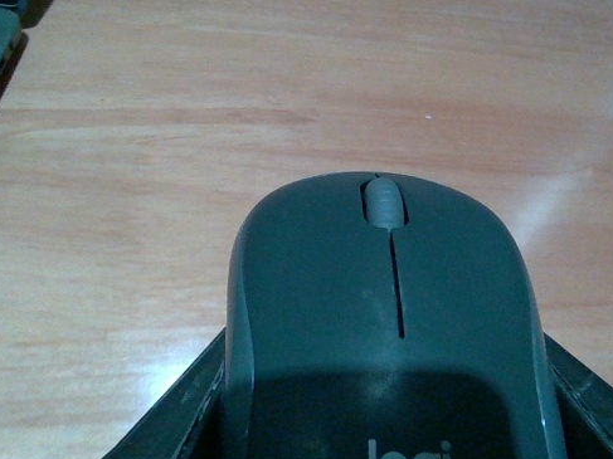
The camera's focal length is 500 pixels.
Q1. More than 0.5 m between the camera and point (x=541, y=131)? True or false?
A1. false

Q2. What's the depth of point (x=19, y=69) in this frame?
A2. 0.221 m

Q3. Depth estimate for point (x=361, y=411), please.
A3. 0.069 m

